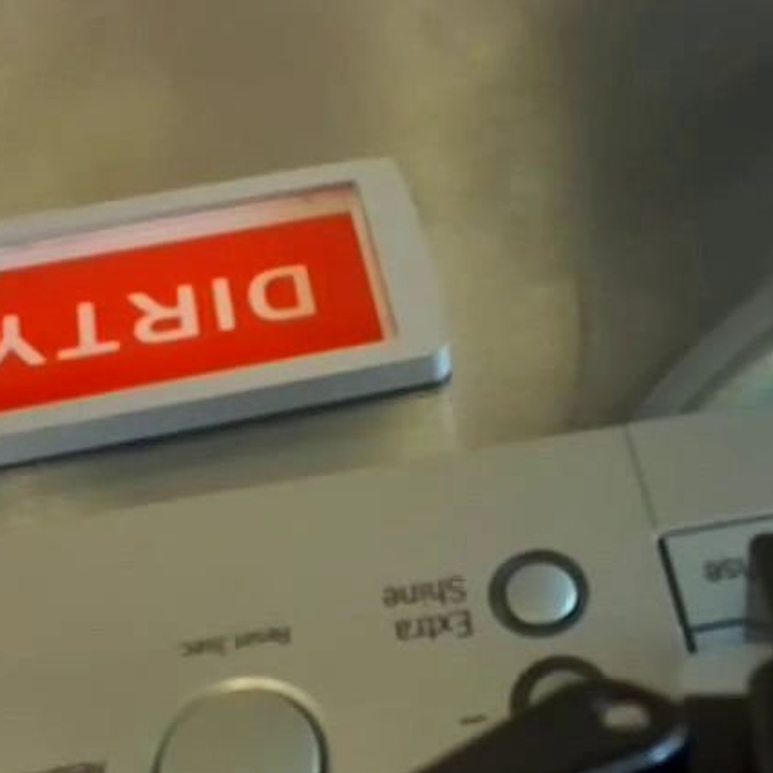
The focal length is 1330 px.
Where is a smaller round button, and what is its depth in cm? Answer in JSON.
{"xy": [540, 592], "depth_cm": 18.1}
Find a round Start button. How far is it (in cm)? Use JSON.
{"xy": [243, 766], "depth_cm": 16.7}
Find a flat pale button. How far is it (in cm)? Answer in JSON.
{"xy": [708, 598], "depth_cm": 18.1}
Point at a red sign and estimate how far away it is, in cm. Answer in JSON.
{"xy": [145, 306], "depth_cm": 22.1}
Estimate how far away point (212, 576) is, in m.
0.183
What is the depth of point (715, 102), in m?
0.276
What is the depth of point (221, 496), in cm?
19.1
